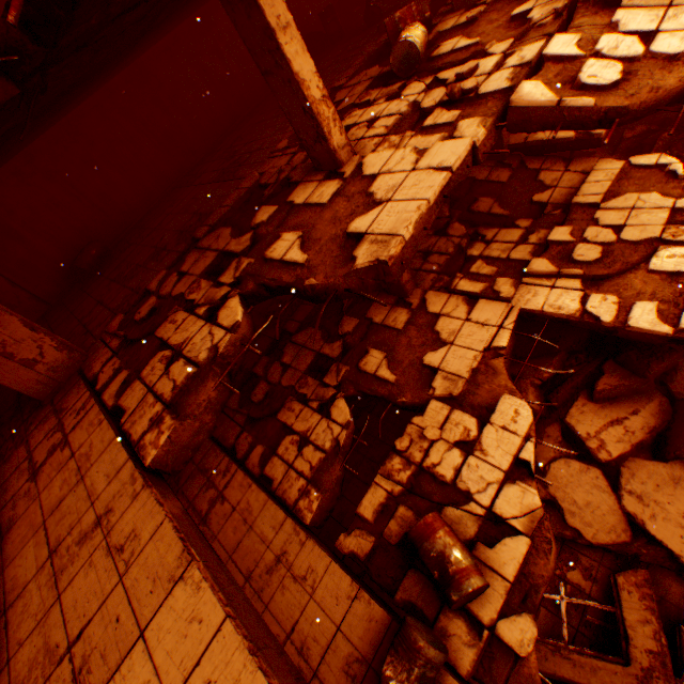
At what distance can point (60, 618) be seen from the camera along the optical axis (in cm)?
291

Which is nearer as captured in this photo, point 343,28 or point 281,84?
point 281,84

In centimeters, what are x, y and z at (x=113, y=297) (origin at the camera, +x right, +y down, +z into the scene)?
(-481, -93, 720)

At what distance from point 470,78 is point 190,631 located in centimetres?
714

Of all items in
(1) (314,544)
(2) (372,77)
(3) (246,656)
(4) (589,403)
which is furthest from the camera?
(2) (372,77)

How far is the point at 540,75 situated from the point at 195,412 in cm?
594

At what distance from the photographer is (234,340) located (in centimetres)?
421

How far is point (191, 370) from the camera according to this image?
4.12 metres

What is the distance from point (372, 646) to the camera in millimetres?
4246

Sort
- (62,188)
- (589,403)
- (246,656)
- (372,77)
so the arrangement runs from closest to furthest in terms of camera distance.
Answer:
(246,656), (589,403), (372,77), (62,188)

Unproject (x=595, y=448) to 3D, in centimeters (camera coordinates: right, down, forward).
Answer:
(443, 185, 596)

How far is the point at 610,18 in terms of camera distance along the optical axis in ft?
14.9

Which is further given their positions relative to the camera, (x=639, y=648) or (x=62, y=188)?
(x=62, y=188)

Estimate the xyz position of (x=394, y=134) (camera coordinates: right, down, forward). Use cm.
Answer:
(83, -327, 538)

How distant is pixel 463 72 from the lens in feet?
16.6

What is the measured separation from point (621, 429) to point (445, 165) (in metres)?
5.43

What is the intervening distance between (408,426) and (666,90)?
523 cm

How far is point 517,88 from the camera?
4.20 meters

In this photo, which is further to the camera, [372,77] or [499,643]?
[372,77]

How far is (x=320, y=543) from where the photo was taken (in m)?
5.40

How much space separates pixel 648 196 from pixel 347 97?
6202 mm

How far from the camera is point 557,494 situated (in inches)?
240

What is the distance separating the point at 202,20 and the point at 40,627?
1400cm
